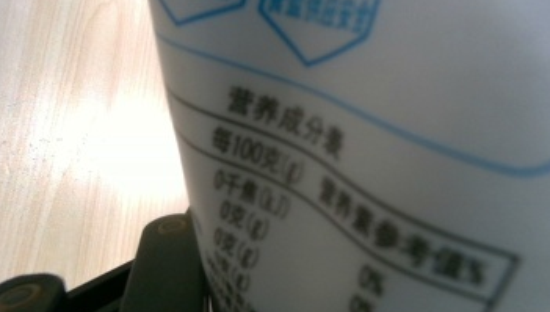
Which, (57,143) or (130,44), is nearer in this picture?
(57,143)

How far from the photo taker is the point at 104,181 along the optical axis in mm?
224

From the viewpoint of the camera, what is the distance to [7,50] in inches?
5.48

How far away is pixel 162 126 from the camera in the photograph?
11.74 inches

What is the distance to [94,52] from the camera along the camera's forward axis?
0.191 metres

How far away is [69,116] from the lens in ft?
0.596

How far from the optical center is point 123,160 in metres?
0.244

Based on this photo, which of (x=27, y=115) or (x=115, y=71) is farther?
(x=115, y=71)

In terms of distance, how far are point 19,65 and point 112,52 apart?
67mm

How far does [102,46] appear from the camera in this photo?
197 mm

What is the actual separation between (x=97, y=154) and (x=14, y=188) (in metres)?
0.059

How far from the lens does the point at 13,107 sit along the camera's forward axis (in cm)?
14.7

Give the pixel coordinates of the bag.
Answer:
(400,127)

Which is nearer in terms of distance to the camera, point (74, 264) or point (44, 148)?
point (44, 148)

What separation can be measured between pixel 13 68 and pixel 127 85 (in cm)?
8.8

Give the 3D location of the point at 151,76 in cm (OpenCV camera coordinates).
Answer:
(-9.3, -6.1, 26.1)

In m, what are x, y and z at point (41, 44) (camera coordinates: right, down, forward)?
(-0.104, -0.050, 0.155)

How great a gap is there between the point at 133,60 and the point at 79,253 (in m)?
0.127
